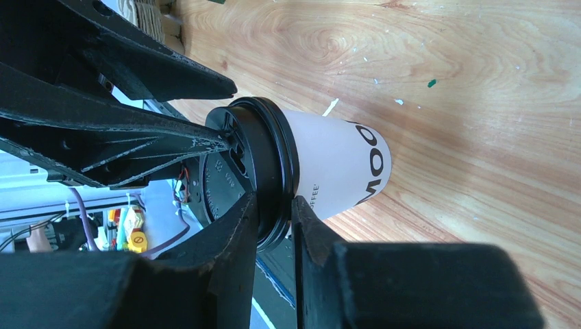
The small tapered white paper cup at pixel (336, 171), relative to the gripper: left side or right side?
right
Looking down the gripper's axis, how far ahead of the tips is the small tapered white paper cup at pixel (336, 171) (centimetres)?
2
